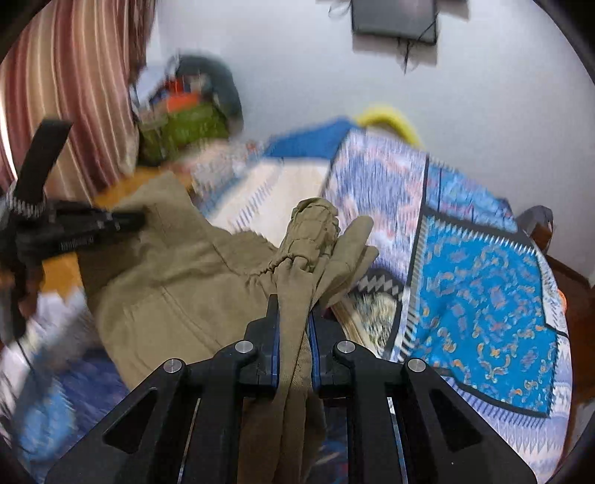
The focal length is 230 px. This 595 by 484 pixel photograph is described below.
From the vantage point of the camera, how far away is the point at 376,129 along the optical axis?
1015mm

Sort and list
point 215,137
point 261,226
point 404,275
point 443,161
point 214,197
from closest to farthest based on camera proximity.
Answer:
point 404,275, point 261,226, point 214,197, point 443,161, point 215,137

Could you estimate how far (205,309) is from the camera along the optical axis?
0.17 metres

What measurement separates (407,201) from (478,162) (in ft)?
3.23

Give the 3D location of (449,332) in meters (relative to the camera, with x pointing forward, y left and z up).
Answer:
(0.164, -0.146, -0.078)

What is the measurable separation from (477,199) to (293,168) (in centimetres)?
36.4

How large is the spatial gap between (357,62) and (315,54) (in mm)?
222

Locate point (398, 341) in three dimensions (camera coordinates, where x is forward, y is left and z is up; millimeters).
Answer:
(164, -89, -78)

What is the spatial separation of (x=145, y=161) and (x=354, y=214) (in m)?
1.48

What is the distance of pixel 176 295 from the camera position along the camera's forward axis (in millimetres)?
184

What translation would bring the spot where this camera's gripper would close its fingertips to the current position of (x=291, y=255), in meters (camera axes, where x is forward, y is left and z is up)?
(0.005, 0.001, 0.031)

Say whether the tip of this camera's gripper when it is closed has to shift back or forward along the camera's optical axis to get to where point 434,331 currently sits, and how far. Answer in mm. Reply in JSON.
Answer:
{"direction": "forward", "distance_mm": 37}

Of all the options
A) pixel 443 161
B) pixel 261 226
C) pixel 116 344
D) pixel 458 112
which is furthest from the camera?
pixel 443 161

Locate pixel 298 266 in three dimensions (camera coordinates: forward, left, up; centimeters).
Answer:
(12.8, -0.4, -1.1)

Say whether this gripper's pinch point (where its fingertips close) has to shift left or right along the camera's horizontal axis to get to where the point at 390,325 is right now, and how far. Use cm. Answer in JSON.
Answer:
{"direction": "right", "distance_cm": 8.7}

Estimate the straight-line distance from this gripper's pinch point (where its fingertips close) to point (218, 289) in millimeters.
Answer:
80

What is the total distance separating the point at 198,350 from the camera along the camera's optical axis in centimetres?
14.9

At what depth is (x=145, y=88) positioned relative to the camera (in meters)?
1.06

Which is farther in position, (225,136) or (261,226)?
(225,136)

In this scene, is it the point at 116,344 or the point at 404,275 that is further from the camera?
the point at 404,275

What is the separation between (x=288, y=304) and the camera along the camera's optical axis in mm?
112

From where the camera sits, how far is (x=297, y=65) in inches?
37.28

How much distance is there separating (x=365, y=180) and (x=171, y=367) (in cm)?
36.9

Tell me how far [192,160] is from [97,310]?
27.00 inches

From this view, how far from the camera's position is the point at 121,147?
1062 mm

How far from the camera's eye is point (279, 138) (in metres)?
0.53

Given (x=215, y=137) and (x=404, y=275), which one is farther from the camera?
(x=215, y=137)
